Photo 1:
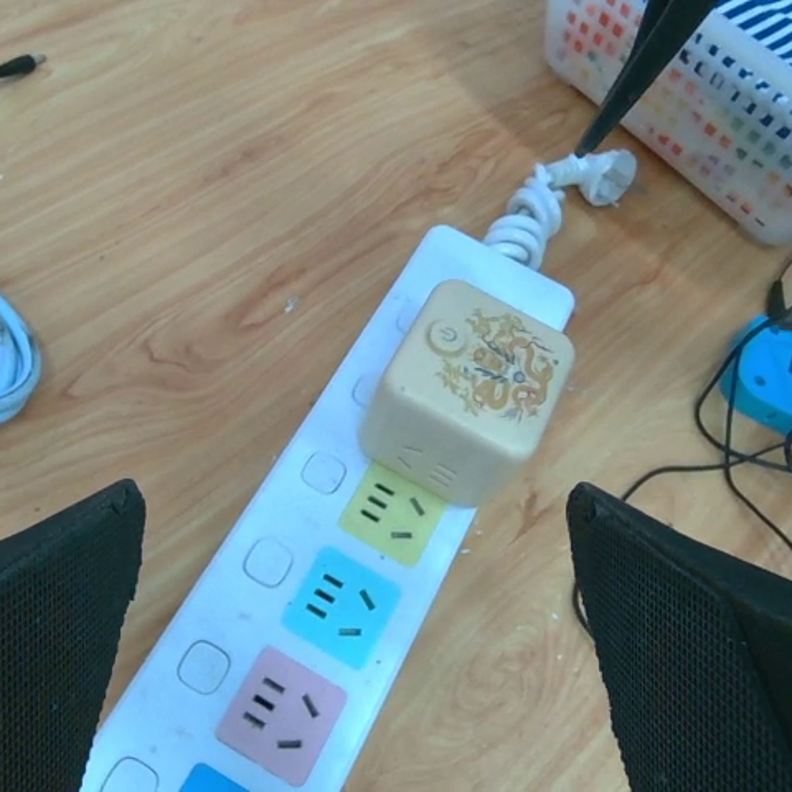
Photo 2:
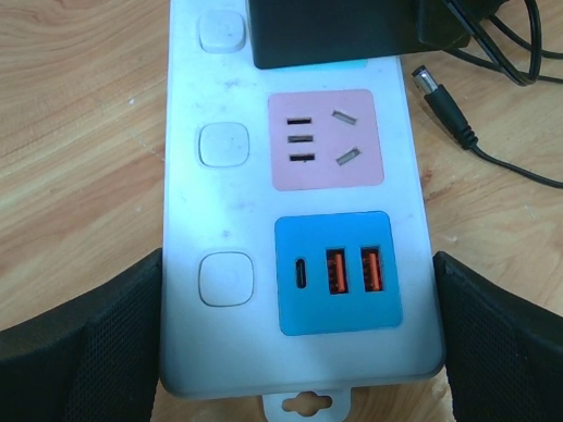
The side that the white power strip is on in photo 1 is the left.
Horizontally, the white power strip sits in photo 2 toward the left.
